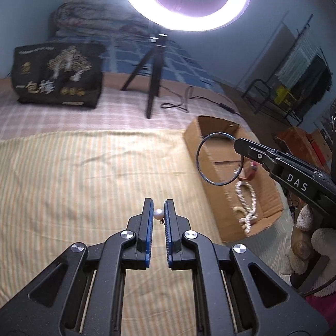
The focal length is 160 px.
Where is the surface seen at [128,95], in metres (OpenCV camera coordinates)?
(-0.105, -0.193, 0.385)

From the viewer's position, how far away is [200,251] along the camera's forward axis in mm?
68

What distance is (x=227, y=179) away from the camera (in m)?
0.346

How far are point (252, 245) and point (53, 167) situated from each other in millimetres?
417

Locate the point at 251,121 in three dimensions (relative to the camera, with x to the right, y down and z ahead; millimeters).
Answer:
(892, -480, 1473)

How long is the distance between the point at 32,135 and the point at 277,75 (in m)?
2.179

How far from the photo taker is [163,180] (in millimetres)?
286

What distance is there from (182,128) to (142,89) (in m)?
0.175

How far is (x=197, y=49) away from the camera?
1.365m

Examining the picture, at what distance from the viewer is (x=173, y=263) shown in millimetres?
68

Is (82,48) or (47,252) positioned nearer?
(47,252)

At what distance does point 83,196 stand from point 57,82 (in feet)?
0.809

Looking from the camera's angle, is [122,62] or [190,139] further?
[122,62]

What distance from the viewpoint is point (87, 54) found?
223 mm

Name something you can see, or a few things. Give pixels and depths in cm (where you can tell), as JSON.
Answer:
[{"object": "pearl necklace", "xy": [247, 204]}, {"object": "black printed bag", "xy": [58, 75], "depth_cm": 23.0}, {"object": "thin silver bangle", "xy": [219, 158]}, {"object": "small pearl earring", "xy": [158, 214], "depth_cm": 12.2}, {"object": "ring light tripod", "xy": [152, 77]}]

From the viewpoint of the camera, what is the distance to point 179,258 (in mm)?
69

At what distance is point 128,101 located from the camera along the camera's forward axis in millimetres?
372

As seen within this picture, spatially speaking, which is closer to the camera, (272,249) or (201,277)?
(201,277)
